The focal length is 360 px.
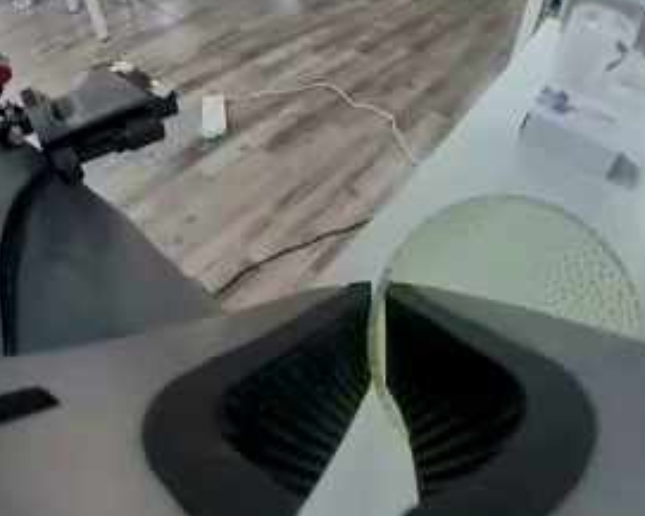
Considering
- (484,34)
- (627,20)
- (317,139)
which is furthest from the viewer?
(484,34)

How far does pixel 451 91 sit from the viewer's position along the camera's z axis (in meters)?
1.453

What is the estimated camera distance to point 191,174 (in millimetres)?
1281

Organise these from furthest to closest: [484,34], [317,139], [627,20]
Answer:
1. [484,34]
2. [317,139]
3. [627,20]

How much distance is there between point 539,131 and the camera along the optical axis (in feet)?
0.890

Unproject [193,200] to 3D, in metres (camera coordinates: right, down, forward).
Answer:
(-0.445, -0.178, 1.229)

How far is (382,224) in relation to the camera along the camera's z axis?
0.262m

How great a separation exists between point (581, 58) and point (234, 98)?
4.831 feet

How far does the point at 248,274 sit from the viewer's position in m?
1.111

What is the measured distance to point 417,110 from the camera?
139.7 cm

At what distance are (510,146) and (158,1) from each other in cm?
272.2

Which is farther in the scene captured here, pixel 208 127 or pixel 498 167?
pixel 208 127

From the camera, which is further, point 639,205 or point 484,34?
point 484,34

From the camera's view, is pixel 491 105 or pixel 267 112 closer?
pixel 491 105

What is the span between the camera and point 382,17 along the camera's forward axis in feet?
5.959

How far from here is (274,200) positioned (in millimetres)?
1215

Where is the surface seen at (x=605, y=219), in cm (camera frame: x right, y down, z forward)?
(22.9, -1.5, 24.3)

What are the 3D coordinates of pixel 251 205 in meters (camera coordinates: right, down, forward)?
(-0.242, -0.168, 1.214)

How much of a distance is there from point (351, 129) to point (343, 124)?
0.131 feet

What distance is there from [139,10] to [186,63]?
2.977 ft

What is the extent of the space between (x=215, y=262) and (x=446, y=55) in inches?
59.93

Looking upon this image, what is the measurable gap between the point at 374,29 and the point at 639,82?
1786 mm

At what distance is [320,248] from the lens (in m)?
1.140
